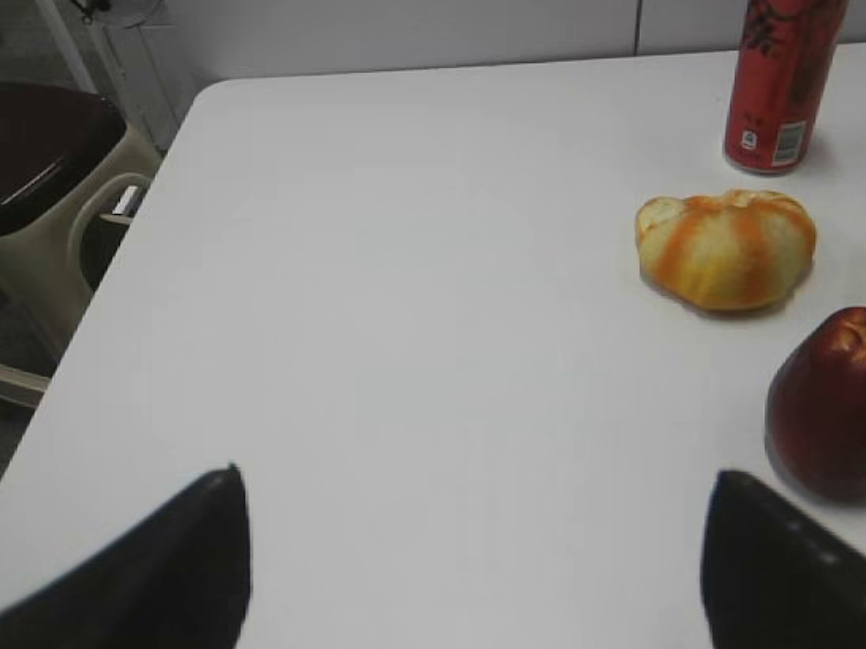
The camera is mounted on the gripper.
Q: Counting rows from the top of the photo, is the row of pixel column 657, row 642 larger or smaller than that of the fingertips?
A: larger
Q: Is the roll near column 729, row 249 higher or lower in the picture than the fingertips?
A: higher
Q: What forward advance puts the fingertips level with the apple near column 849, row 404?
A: around 0.194 metres
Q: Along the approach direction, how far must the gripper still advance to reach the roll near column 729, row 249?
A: around 0.309 metres
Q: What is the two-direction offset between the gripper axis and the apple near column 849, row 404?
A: right by 0.161 metres; down by 0.079 metres
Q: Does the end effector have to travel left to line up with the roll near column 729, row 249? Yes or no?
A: no
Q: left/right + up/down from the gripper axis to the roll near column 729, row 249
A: right by 0.144 metres; down by 0.044 metres
